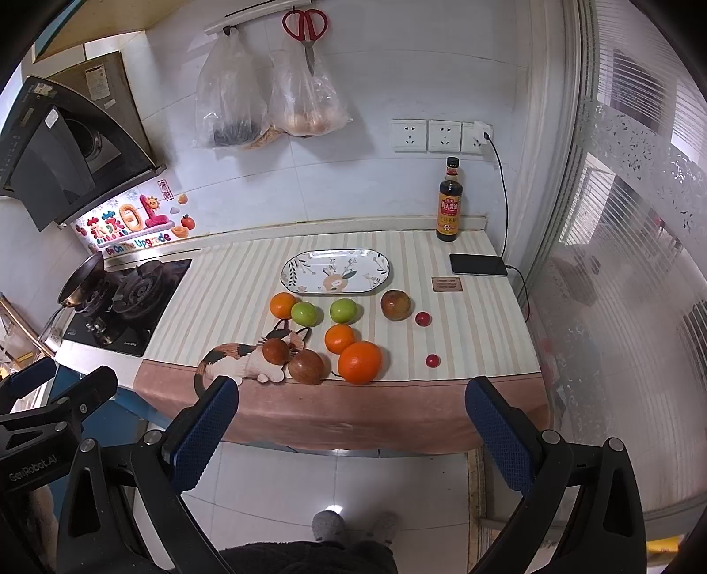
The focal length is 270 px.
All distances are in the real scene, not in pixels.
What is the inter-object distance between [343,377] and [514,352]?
371mm

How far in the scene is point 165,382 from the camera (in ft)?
1.790

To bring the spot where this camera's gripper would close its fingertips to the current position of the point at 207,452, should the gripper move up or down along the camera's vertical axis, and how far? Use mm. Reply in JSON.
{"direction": "down", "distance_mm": 19}

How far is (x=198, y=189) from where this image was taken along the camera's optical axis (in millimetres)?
728

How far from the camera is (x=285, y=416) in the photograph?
0.486 metres

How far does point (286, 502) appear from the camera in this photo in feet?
3.158

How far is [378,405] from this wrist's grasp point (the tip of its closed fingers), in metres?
0.388

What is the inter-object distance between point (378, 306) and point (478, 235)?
426 mm

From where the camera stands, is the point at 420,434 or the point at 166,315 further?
the point at 166,315

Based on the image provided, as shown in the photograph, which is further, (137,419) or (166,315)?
(137,419)

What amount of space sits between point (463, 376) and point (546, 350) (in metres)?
0.313

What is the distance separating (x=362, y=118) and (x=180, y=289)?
74.4 cm

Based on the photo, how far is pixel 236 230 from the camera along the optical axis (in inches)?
33.81

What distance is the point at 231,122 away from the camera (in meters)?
0.477

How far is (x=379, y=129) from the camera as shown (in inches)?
23.19

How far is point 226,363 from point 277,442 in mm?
234

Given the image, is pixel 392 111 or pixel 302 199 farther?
pixel 302 199

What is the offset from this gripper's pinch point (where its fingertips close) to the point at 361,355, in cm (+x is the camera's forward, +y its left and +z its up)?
(35.4, -1.7, -6.3)

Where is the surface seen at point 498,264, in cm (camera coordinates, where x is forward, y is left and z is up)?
(67.2, -40.5, 9.8)

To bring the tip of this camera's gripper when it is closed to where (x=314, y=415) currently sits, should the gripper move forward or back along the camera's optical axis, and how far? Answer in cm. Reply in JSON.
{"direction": "forward", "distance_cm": 35.0}

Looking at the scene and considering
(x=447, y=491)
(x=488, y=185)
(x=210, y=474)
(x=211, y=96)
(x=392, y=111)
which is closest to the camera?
(x=211, y=96)

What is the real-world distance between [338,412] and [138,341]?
0.646 m

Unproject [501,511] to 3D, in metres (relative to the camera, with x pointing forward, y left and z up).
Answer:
(0.679, -0.569, -0.799)

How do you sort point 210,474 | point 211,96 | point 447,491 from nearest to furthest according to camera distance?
point 211,96
point 447,491
point 210,474

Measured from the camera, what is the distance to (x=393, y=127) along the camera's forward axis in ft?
1.903

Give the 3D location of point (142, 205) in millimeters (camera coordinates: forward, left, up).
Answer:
(757, 781, 354)

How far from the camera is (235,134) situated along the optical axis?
504 millimetres
